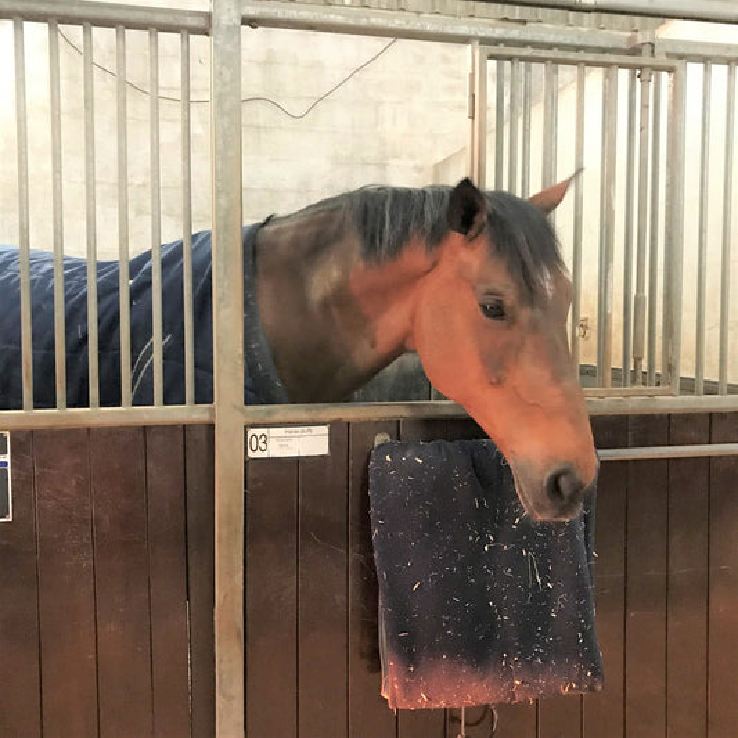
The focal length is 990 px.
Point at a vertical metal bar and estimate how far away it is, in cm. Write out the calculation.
Position in the image: (24, 215)
Edge pixels: (18, 18), (29, 409)
Apparent size = √((29 - 18)² + (409 - 18)²) = 391 px
Physical size ≈ 98.4 cm
Depth = focal length × physical size / apparent size = 990 × 98.4 / 391 = 249.1 cm
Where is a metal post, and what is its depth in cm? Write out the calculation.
Position in the image: (57, 218)
Edge pixels: (51, 21), (63, 406)
Apparent size = √((63 - 51)² + (406 - 21)²) = 385 px
Physical size ≈ 98.1 cm
Depth = focal length × physical size / apparent size = 990 × 98.1 / 385 = 252.3 cm
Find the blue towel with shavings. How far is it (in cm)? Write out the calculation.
Position in the image: (475, 582)
Edge pixels: (403, 443), (536, 698)
Apparent size = √((536 - 403)² + (698 - 443)²) = 288 px
Physical size ≈ 75.8 cm
Depth = focal length × physical size / apparent size = 990 × 75.8 / 288 = 260.6 cm
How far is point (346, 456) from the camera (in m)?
2.665
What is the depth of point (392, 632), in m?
2.567
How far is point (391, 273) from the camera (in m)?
2.665
